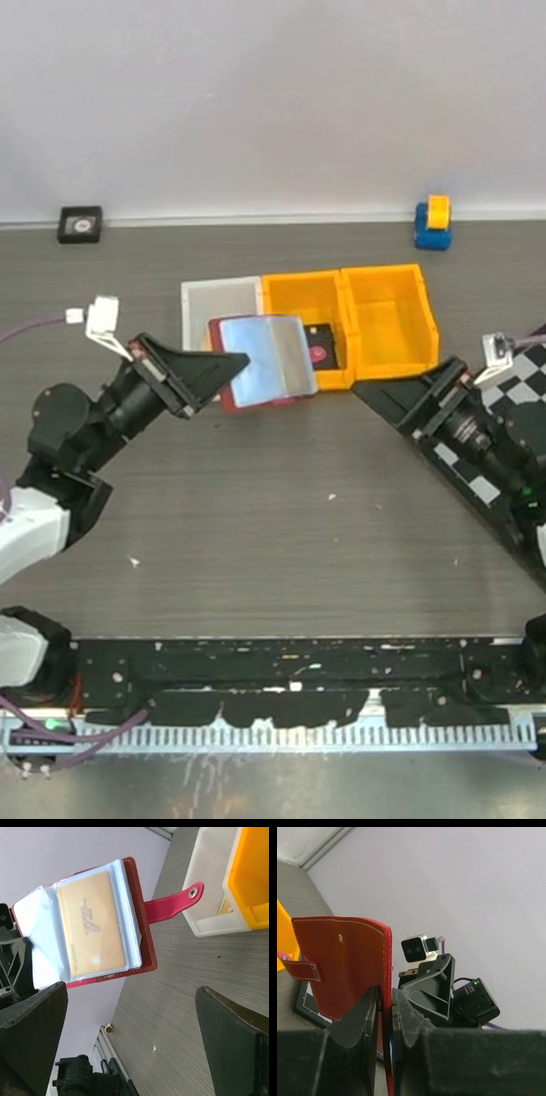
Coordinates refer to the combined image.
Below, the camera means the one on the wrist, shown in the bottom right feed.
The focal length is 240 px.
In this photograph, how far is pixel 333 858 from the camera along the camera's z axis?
0.801 m

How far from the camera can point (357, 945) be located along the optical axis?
14.9 cm

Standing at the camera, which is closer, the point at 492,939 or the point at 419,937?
the point at 419,937

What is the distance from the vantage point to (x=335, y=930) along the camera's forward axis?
6.44 inches

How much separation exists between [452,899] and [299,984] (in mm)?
517

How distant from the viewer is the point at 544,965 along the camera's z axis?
0.753 metres

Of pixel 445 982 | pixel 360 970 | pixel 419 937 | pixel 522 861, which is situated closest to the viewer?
pixel 360 970

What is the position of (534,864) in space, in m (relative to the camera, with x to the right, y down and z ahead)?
(0.345, -0.275, 0.717)

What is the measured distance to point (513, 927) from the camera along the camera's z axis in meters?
0.750

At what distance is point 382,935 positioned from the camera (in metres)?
0.121

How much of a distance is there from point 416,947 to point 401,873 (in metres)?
0.445

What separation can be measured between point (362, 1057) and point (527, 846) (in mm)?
812

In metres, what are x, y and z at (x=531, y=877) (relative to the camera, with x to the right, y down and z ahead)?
(0.340, -0.240, 0.722)

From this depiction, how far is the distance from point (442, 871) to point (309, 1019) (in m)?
0.576

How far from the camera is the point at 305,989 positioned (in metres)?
0.451

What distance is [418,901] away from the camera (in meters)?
0.778

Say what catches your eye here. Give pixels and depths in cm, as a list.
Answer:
- red cover (346, 961): 16.7 cm

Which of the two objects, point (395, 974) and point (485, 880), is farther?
point (395, 974)
